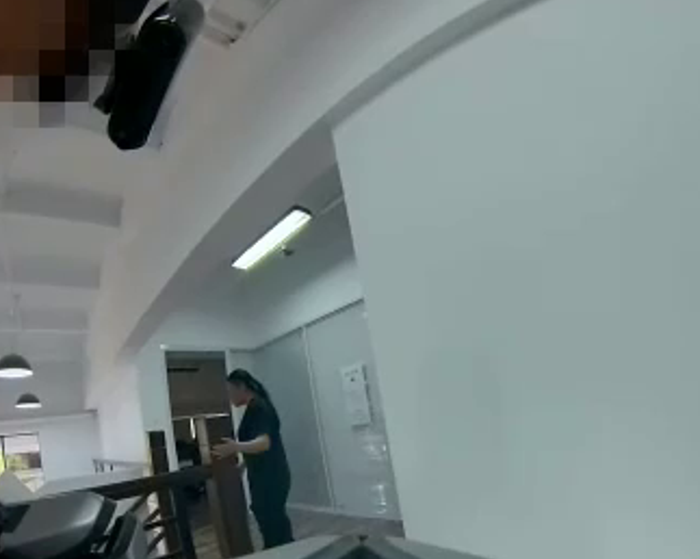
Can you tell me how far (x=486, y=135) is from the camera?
740 mm

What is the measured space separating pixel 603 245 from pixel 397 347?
20.16 inches

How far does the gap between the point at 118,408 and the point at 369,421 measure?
3858 millimetres

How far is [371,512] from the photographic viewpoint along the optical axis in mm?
3032

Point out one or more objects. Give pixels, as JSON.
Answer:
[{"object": "person", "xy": [250, 436]}]

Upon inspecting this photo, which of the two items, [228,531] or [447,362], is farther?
[228,531]

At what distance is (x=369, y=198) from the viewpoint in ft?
3.140

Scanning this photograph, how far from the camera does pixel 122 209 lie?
3.345m

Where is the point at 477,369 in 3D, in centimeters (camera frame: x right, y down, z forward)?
(27.8, 18.5, 65.3)

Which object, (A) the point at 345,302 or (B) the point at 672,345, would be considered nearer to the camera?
(B) the point at 672,345

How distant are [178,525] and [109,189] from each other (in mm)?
3279

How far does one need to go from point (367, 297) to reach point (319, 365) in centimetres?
308.5

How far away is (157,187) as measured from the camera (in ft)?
7.823

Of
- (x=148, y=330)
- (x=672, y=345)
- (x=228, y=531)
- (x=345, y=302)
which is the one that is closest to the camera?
(x=672, y=345)

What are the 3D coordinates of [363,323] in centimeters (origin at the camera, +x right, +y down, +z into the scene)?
(13.5, 46.0, 342.2)

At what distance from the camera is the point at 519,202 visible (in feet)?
2.175

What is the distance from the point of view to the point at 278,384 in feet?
14.097

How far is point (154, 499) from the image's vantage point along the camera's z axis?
221.7 centimetres
